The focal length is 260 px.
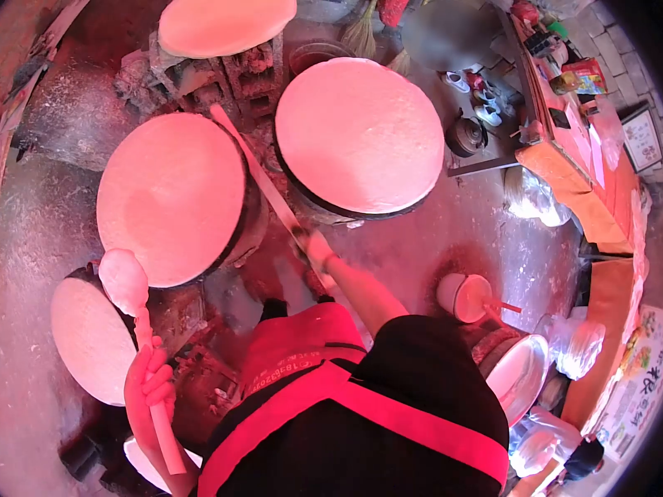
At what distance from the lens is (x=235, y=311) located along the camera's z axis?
4.040 feet

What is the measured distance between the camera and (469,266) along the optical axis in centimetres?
151.5

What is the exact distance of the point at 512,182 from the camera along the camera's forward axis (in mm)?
1419

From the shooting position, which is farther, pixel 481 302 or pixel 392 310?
pixel 481 302

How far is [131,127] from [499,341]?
1690 millimetres

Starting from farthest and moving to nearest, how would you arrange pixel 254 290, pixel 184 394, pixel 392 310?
pixel 254 290, pixel 184 394, pixel 392 310

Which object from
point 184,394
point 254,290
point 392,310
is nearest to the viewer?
point 392,310

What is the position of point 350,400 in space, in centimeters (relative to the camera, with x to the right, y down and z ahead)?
(2.1, 14.1, 20.6)

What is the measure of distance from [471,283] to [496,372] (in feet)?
1.776

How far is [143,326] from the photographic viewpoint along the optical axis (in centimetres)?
26.6

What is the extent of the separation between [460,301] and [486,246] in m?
0.555

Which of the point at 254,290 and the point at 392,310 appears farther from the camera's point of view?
the point at 254,290

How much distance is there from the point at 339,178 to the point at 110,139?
75.9 cm

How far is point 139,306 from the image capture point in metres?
0.279

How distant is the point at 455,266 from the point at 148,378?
163.7 cm

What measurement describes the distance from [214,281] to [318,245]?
881 millimetres

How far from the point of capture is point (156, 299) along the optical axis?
0.585 m

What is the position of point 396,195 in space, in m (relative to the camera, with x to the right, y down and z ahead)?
(0.136, -0.108, 0.509)

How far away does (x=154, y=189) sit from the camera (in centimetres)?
41.5

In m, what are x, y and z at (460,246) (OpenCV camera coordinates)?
(0.829, -0.013, 1.486)

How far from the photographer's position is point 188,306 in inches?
30.13

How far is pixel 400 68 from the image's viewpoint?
1.281m
